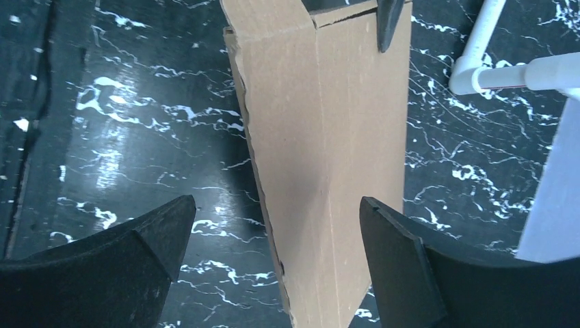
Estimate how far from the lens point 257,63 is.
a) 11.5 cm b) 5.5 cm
a) 11.5 cm
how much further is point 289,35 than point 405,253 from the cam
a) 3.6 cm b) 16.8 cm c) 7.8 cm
a) 3.6 cm
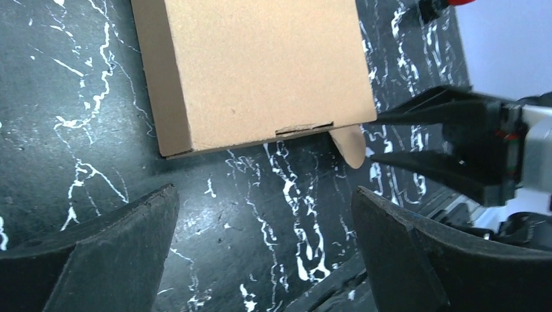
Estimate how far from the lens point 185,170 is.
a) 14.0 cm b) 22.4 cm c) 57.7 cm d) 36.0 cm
b) 22.4 cm
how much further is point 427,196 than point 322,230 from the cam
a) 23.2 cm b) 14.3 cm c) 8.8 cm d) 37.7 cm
b) 14.3 cm
